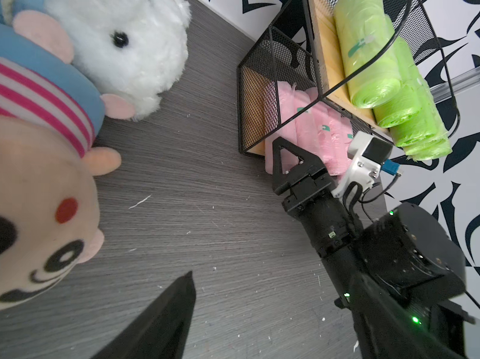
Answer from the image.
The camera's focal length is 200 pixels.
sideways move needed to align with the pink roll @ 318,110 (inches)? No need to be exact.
4 inches to the right or so.

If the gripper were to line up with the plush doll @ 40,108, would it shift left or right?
The answer is left.

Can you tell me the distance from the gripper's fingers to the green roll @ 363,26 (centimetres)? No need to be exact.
The green roll @ 363,26 is 27 centimetres away.

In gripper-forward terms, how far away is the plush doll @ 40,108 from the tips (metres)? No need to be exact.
The plush doll @ 40,108 is 0.07 metres ahead.

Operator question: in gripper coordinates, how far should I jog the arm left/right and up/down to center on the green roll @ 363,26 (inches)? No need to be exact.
Move 4 inches to the right and 5 inches up.

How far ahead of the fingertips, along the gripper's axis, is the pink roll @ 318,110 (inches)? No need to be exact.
Roughly 14 inches ahead of the tips.

